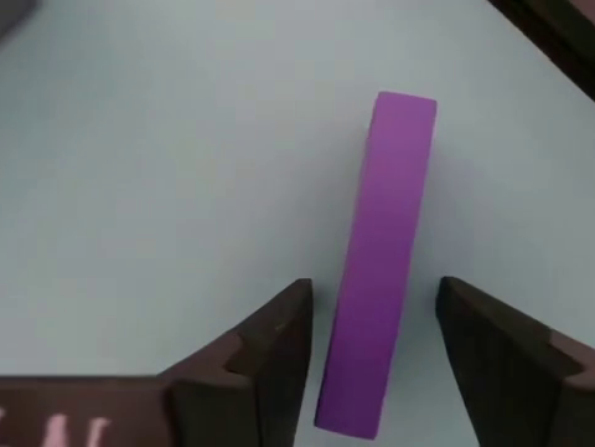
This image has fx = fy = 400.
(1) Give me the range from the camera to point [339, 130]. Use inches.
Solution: 3.9
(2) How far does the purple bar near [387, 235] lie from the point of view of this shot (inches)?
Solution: 2.7
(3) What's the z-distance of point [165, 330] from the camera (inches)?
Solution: 4.0
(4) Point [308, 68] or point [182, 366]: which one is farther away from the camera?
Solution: point [308, 68]
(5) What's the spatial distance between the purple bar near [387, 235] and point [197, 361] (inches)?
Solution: 1.5
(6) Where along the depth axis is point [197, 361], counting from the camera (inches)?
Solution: 2.5
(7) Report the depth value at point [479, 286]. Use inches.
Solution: 3.7
